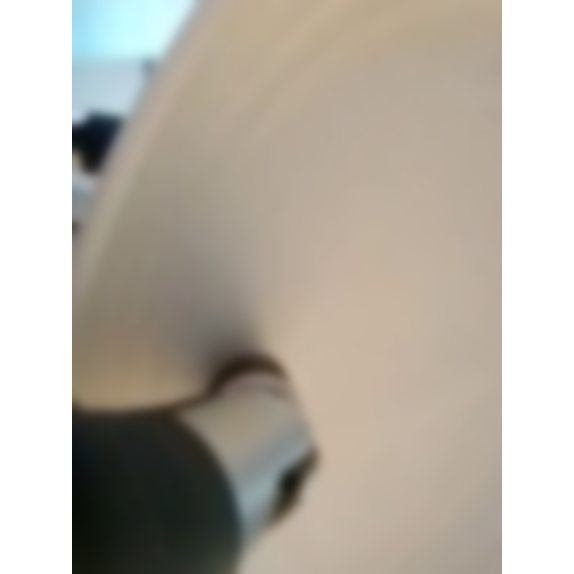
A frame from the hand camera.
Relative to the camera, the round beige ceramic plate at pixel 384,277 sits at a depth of 15 cm.
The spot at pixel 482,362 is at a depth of 18 cm.
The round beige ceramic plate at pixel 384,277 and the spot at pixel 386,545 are 8 cm apart.
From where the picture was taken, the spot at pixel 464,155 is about 15 cm away.
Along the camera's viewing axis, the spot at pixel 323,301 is 14 cm out.
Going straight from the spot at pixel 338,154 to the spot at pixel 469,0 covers 4 cm.
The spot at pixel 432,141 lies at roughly 14 cm from the camera.
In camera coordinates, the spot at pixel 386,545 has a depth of 17 cm.
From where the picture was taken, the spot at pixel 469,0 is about 13 cm away.
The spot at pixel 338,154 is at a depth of 13 cm.
